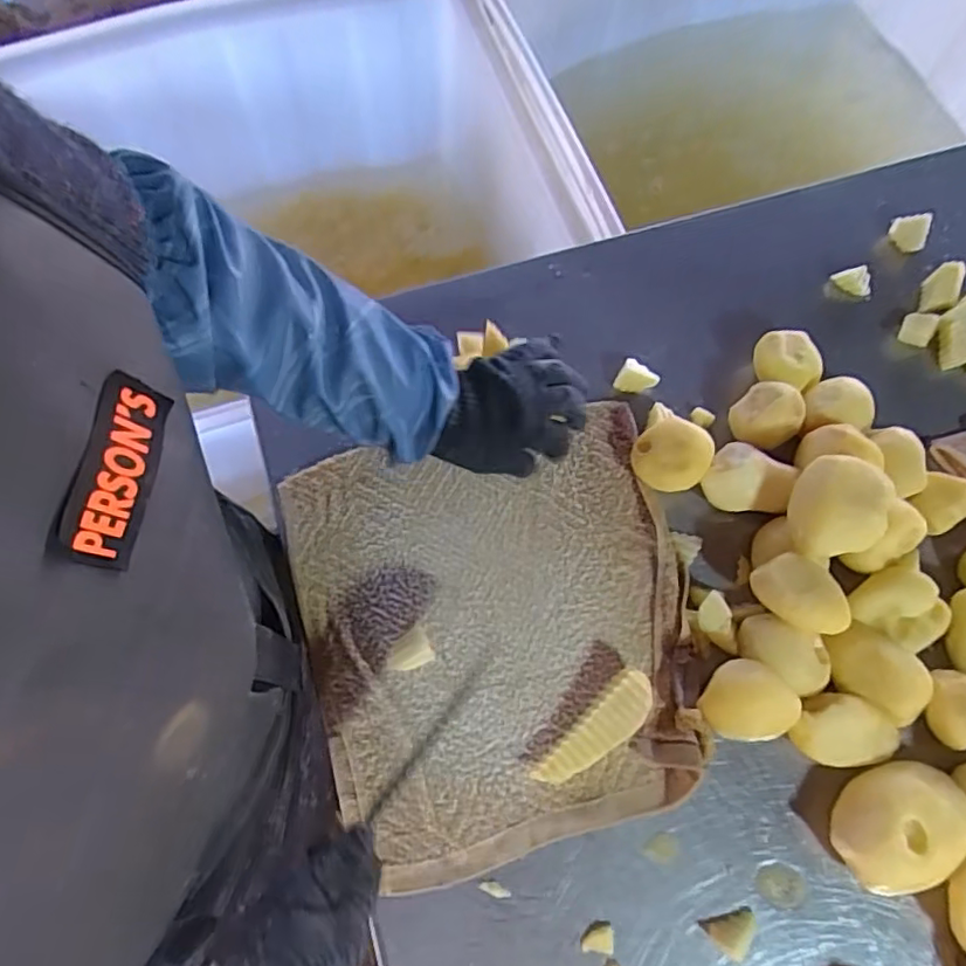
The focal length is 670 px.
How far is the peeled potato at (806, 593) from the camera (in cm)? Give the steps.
Endpoints: (753, 569), (848, 628)
Physical size ≈ 8.4 cm
Apparent size = √((848 − 753)² + (628 − 569)²) = 112 px
Distance = focal length × physical size / apparent size = 670 × 8.4 / 112 = 50.2 cm
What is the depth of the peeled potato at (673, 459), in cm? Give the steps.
Endpoints: (630, 454), (714, 454)
Physical size ≈ 7.0 cm
Apparent size = 714 − 630 = 84 px
Distance = focal length × physical size / apparent size = 670 × 7.0 / 84 = 55.8 cm
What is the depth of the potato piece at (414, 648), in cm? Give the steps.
Endpoints: (386, 662), (429, 640)
Physical size ≈ 3.9 cm
Apparent size = √((429 − 386)² + (662 − 640)²) = 48 px
Distance = focal length × physical size / apparent size = 670 × 3.9 / 48 = 54.4 cm
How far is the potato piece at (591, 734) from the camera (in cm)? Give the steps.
Endpoints: (648, 677), (550, 785)
Physical size ≈ 10.9 cm
Apparent size = √((648 − 550)² + (785 − 677)²) = 146 px
Distance = focal length × physical size / apparent size = 670 × 10.9 / 146 = 50.0 cm
